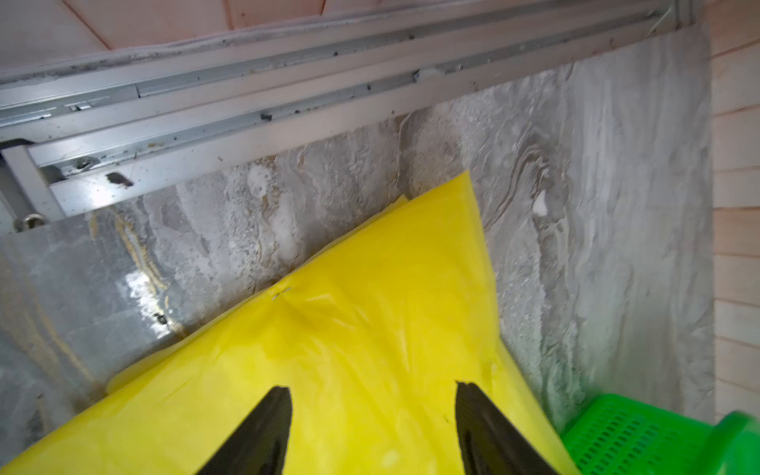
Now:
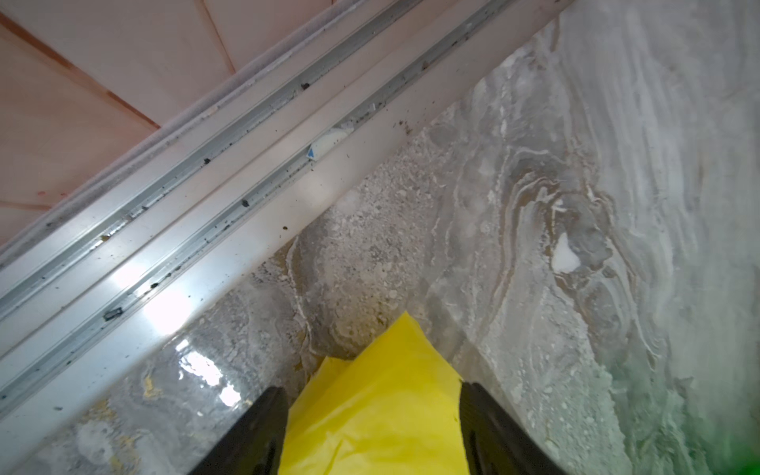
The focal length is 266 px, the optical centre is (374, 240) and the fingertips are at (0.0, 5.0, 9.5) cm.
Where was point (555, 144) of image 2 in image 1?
[553, 135]
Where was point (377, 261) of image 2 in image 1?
[446, 152]
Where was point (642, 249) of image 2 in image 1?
[580, 223]
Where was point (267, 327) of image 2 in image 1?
[377, 160]
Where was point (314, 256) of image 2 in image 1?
[414, 130]
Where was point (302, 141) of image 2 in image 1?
[413, 65]
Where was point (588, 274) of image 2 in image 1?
[549, 222]
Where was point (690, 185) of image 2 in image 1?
[611, 198]
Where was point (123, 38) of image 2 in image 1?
out of view
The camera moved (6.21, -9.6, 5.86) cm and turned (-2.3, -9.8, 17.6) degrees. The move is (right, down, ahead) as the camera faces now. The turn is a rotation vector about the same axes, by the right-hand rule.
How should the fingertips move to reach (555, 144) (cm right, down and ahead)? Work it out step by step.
Same point in image 1: (553, 135)
Lens distortion: small
Corrected for the turn = (553, 135) rotated by (2.3, 9.8, -17.6) degrees = (582, 42)
Disparity in y = 42 − 144 = -102 px
Pixels from centre = 42 − 240 = -198 px
Depth = (focal length × move down − pixels from centre × move ahead) ÷ disparity = (266 × (-9.6) − (-198) × 5.86) ÷ (-102) = (-2553.6 − (-1160.28)) ÷ (-102) = -1393.32 ÷ (-102) = 13.7 cm
Right of the camera ≈ 9.4 cm
Down from the camera ≈ -4.6 cm
From the fingertips = (right, down, depth) − fingertips = (9.4, -4.6, 13.7) − (0.0, 5.0, 9.5) = (9.4, -9.6, 4.2) cm
Would closing now pinch that exact spot? no
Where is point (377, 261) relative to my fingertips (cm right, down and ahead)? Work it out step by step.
Same point in image 1: (446, 152)
Lens distortion: small
Corrected for the turn = (446, 152) rotated by (2.3, 9.8, -17.6) degrees = (464, 109)
Disparity in y = 109 − 261 = -152 px
Pixels from centre = 109 − 240 = -131 px
Depth = (focal length × move down − pixels from centre × move ahead) ÷ disparity = (266 × (-9.6) − (-131) × 5.86) ÷ (-152) = (-2553.6 − (-767.66)) ÷ (-152) = -1785.94 ÷ (-152) = 11.7 cm
Right of the camera = (x − centre x) × depth ÷ focal length = (377 − 374) × 11.7 ÷ 266 = 0.1 cm
Down from the camera = (y − centre y) × depth ÷ focal length = (261 − 240) × 11.7 ÷ 266 = 0.9 cm
From the fingertips = (right, down, depth) − fingertips = (0.1, 0.9, 11.7) − (0.0, 5.0, 9.5) = (0.1, -4.1, 2.2) cm
Would closing now pinch that exact spot? no
